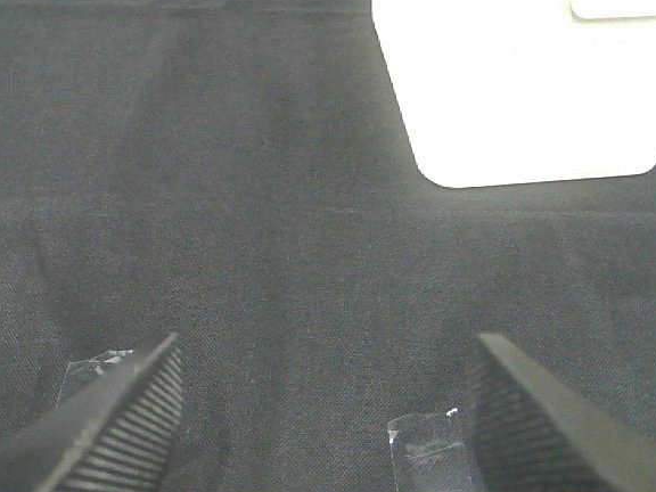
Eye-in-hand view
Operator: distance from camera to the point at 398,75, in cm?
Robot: about 55.8 cm
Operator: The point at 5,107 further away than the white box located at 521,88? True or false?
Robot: true
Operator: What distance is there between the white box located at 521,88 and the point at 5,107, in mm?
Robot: about 477 mm
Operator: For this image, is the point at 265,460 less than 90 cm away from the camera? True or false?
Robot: true
